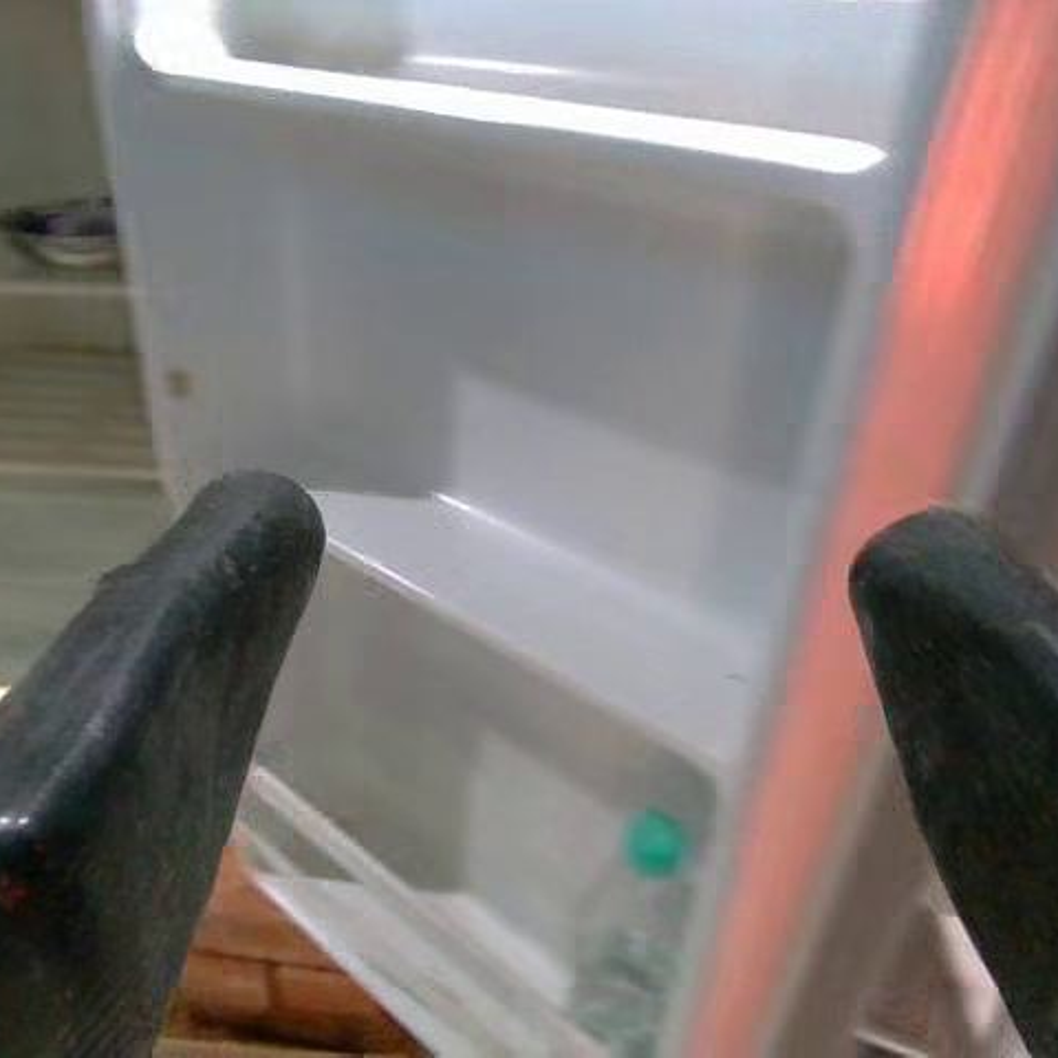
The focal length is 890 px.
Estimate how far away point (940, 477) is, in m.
0.22
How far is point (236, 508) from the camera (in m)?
0.09
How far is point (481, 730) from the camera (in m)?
0.52
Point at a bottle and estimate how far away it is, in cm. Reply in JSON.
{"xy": [633, 913], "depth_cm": 48.3}
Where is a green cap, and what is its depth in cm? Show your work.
Pixel: (653, 843)
Edges: (656, 810), (656, 876)
Size in pixels = 876 - 810 = 66 px
Physical size ≈ 3.3 cm
Distance from the camera = focal length × physical size / size in pixels = 890 × 3.3 / 66 = 44.5 cm
